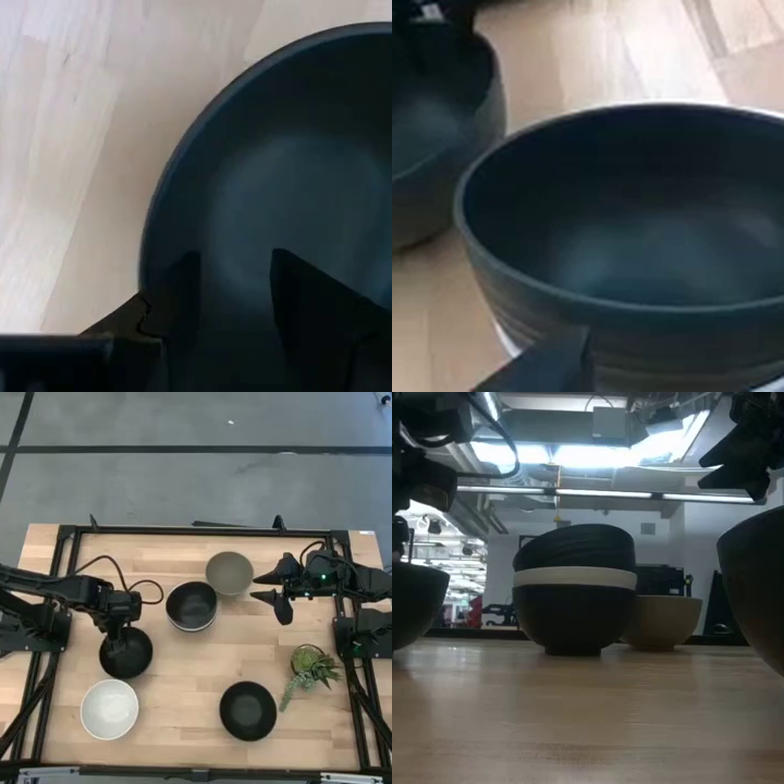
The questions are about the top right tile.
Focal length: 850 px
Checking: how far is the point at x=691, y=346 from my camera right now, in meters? Estimated at 0.238 meters.
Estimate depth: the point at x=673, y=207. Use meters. About 0.351 meters from the camera.
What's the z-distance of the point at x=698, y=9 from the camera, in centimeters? Somewhere near 58.8 centimeters.
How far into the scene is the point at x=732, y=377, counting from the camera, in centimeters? I'd estimate 24.2 centimeters.
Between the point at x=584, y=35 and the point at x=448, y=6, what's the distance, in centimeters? Just about 15.4 centimeters.
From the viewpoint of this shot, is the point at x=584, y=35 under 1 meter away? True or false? true
